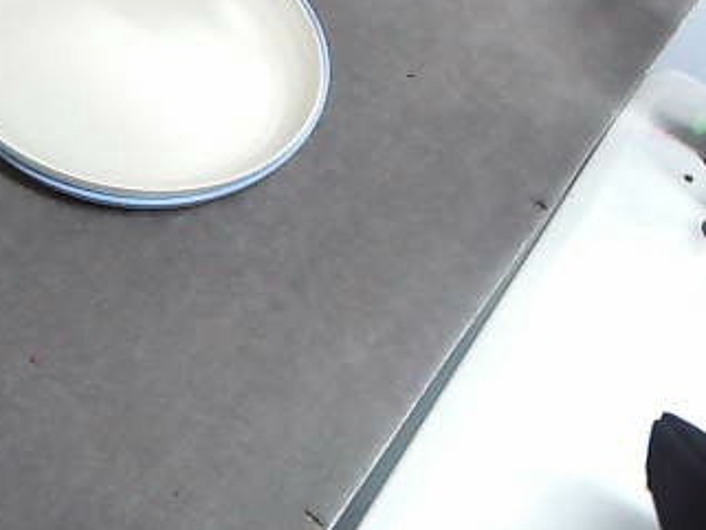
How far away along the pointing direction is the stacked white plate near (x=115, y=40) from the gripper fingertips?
Close to 43.7 cm.
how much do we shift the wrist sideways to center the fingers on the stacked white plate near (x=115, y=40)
Approximately 9.2 cm left.
